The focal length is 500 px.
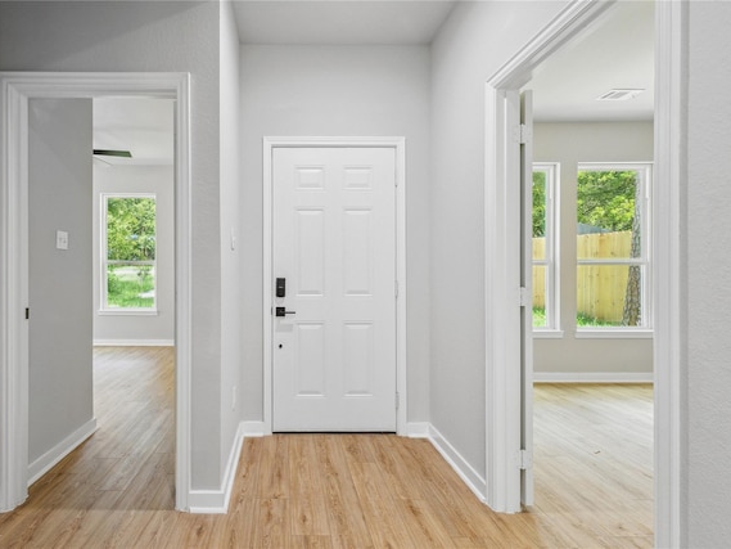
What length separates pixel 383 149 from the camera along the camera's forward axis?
11.8 ft

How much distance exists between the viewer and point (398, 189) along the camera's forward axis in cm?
357

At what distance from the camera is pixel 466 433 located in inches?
110

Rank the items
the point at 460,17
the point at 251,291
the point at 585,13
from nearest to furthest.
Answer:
the point at 585,13 < the point at 460,17 < the point at 251,291

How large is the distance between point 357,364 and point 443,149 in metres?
1.59

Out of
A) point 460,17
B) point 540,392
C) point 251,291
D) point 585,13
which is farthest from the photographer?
point 540,392

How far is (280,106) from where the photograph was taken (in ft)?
11.6

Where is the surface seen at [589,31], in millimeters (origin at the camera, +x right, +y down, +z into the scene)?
(795, -864, 1790)

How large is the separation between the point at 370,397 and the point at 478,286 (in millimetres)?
1386

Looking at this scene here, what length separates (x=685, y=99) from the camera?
1289 mm

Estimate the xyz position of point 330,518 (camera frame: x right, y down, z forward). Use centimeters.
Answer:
(-16, 114, 234)

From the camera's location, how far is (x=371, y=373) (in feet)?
11.8

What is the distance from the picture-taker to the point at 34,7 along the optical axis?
2.44 metres

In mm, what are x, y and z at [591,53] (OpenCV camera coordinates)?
(1637, -1600, 3645)

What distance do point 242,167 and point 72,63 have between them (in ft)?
4.04

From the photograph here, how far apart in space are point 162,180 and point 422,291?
5.56 m

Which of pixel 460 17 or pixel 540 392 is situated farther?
pixel 540 392

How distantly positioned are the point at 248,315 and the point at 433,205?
1.51 metres

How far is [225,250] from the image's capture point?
267 centimetres

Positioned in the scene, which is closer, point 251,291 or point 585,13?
point 585,13

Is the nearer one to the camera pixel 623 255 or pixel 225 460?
pixel 225 460

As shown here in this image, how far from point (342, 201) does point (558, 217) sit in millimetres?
2800

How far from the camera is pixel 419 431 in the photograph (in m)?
3.57
